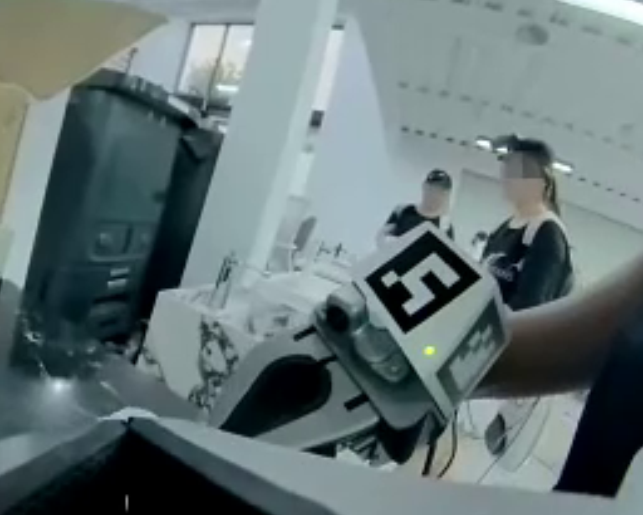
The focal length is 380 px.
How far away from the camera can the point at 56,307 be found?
88.2 centimetres

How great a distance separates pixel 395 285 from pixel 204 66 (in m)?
5.269

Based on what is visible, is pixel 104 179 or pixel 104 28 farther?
pixel 104 179

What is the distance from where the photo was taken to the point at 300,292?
4.259 feet

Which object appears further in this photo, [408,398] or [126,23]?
[126,23]

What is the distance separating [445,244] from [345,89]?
4756 millimetres

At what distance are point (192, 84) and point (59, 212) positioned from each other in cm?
451.1

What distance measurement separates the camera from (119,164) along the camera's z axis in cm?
95.6

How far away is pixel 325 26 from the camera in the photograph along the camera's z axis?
53.72 inches

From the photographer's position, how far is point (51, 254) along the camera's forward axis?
0.846 metres

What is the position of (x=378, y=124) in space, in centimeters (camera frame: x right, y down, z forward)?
(71.5, -150.8, 459.1)

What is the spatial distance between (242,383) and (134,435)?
166 millimetres

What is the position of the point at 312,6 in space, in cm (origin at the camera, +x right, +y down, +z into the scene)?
(3.8, -88.1, 126.7)

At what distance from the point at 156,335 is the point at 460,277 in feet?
2.592

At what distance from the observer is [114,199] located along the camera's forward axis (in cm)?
97.9

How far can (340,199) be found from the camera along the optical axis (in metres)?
4.716

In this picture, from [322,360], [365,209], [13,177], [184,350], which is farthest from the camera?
[365,209]

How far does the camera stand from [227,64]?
14.997 ft

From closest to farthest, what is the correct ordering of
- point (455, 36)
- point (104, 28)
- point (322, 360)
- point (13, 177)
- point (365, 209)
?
point (322, 360) → point (104, 28) → point (13, 177) → point (455, 36) → point (365, 209)

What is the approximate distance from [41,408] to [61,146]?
84.1cm

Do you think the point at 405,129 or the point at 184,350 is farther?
the point at 405,129

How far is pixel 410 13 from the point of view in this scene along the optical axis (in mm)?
2819

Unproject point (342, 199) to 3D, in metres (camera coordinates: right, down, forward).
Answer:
(0.262, -0.669, 4.713)
